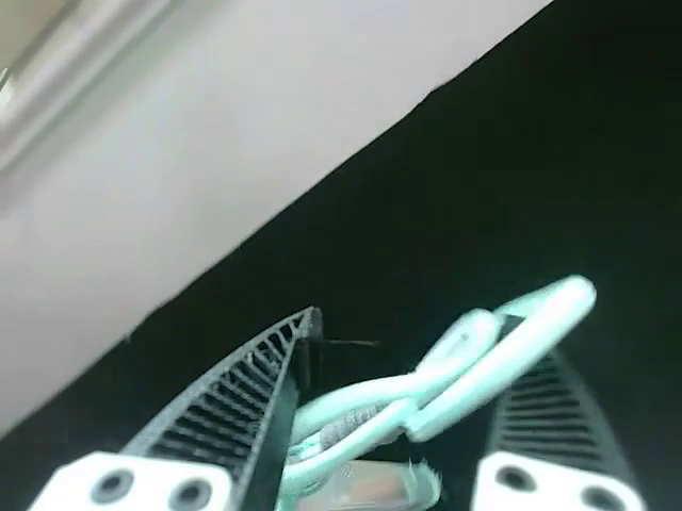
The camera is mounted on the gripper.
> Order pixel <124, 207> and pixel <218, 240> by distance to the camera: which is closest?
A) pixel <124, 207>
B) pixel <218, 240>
A
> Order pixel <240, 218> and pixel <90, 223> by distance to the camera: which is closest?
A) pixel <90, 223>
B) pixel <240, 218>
A
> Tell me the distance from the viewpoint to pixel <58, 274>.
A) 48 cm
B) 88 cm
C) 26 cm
A
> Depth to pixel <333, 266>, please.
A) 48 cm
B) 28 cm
A
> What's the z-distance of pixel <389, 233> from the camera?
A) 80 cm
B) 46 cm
B
